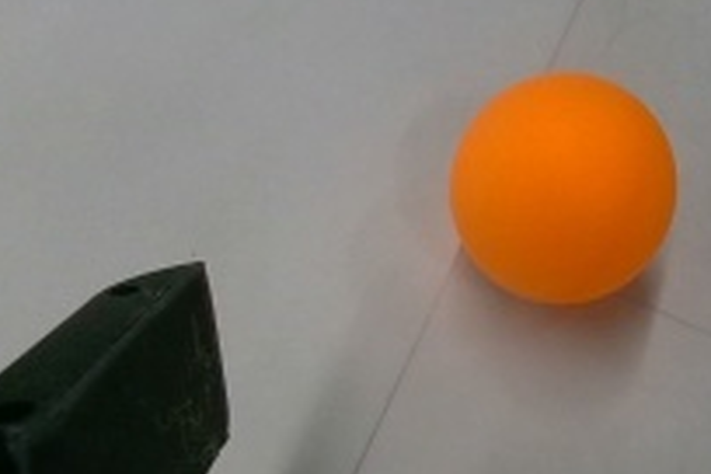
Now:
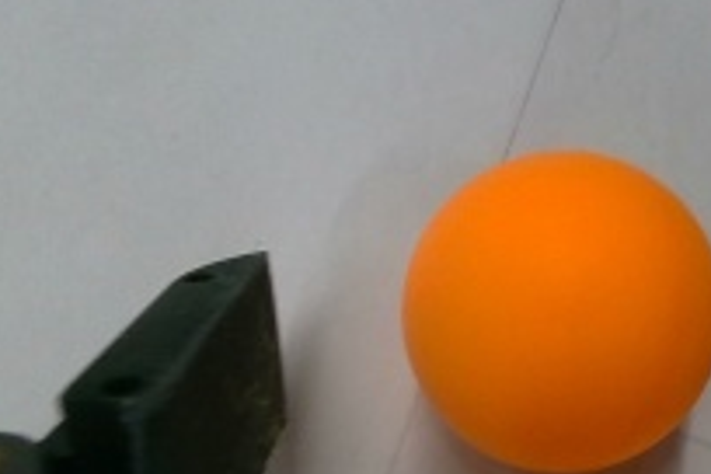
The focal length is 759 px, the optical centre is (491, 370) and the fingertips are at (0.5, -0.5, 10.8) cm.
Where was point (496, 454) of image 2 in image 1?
[511, 288]
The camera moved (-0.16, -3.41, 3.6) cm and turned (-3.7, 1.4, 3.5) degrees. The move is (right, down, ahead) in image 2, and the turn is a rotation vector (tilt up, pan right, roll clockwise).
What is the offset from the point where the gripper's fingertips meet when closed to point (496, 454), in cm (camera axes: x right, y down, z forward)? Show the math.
Match in image 1: (511, 288)
Lens distortion: small
Corrected for the turn = (511, 288) rotated by (3.7, -1.4, -3.5) degrees = (486, 238)
Parallax in y = 238 − 454 = -216 px
Pixels from centre = 238 − 370 = -132 px
Depth = (focal length × move down − pixels from centre × move ahead) / parallax = (759 × (-3.41) − (-132) × 3.6) / (-216) = (-2588.19 − (-475.2)) / (-216) = -2112.99 / (-216) = 9.8 cm
Right of the camera = (x − centre x) × depth / focal length = (496 − 491) × 9.8 / 759 = 0.1 cm
Down from the camera = (y − centre y) × depth / focal length = (454 − 370) × 9.8 / 759 = 1.1 cm
From the fingertips = (right, down, depth) − fingertips = (0.1, 1.1, 9.8) − (0.5, -0.5, 10.8) = (-0.4, 1.6, -1.0) cm
Between the fingers? maybe
